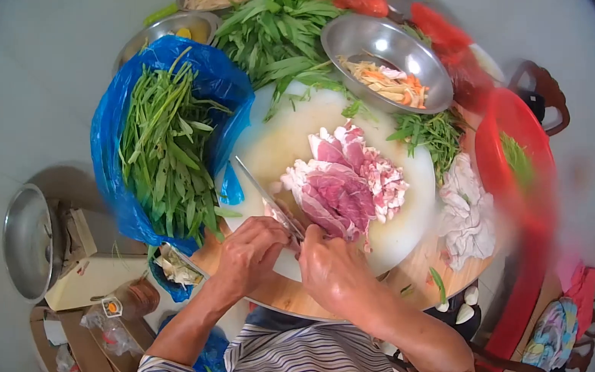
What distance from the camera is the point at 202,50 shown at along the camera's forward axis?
32.7 centimetres

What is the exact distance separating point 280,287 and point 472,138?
2.033 ft

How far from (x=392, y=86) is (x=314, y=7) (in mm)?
237

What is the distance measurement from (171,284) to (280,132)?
0.777 meters

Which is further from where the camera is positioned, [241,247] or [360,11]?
[360,11]

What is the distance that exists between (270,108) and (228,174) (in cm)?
14.8

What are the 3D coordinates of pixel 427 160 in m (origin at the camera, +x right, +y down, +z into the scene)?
(0.270, -0.053, 0.432)

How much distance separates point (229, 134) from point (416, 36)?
23.75 inches

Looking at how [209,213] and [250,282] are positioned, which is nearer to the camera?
[250,282]

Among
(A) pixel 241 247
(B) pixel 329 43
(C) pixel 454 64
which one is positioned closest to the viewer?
(A) pixel 241 247

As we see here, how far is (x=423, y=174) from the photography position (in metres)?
0.425

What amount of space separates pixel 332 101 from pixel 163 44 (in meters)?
0.338

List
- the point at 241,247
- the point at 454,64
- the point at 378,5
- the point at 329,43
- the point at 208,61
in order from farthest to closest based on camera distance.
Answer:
the point at 378,5 > the point at 454,64 > the point at 329,43 > the point at 208,61 > the point at 241,247

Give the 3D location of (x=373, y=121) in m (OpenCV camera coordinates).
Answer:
(0.155, -0.131, 0.449)

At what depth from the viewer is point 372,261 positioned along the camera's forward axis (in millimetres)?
367

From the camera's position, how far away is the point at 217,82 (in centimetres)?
36.8

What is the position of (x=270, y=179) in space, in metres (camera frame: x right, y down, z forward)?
(-0.045, -0.011, 0.394)

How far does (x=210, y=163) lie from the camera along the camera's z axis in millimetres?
401

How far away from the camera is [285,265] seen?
14.02 inches

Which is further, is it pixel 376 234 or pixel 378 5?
pixel 378 5

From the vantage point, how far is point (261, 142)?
0.419m

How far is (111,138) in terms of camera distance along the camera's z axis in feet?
0.982

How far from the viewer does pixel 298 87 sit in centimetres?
44.7
